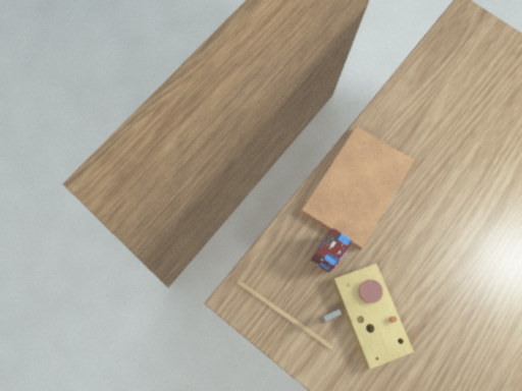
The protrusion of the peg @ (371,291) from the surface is 1.3 cm.
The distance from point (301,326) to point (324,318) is 6.6 cm.
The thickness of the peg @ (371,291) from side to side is 4.8 cm.
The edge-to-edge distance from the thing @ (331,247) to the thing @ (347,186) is 1.3 cm.
